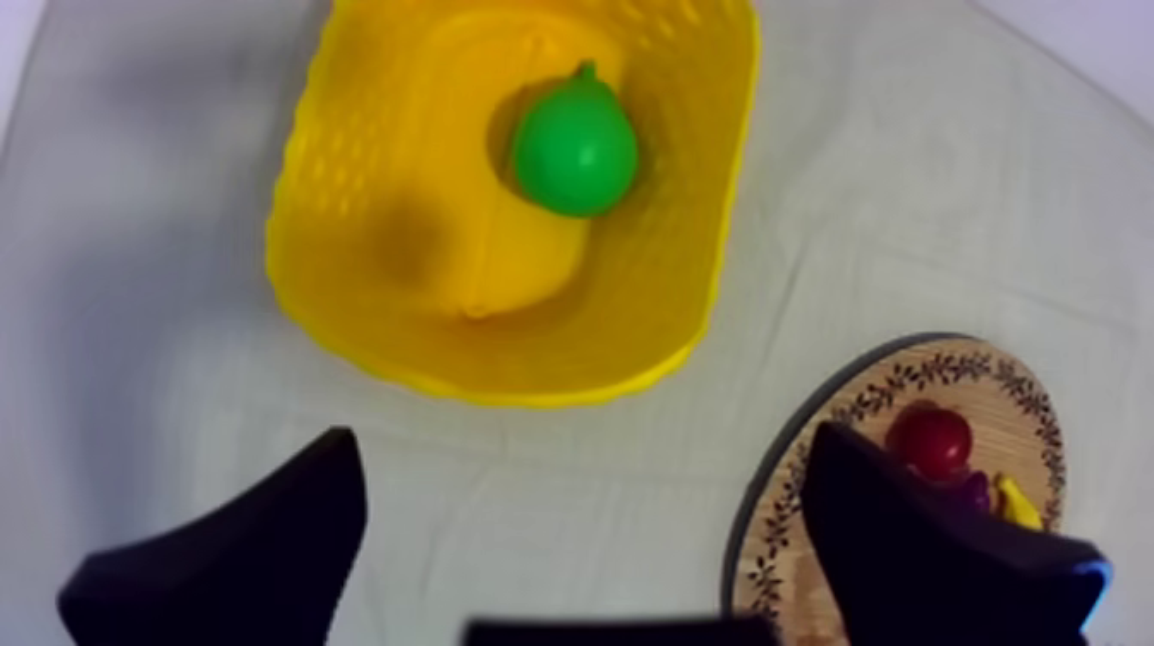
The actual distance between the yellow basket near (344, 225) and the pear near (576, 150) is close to 12.2 cm.
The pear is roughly 6.7 cm across.
